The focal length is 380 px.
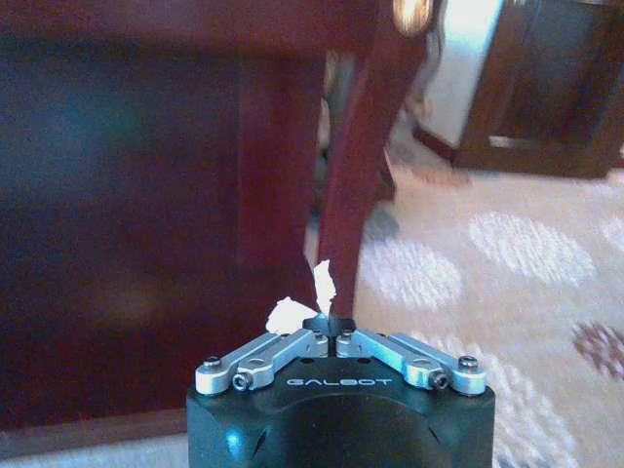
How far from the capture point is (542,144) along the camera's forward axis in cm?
175.2

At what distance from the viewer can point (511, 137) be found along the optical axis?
174.3 cm

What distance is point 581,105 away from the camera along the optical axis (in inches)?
67.10

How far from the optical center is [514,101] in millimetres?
1680

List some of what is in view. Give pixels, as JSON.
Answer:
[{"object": "paper scrap", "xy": [295, 304]}]
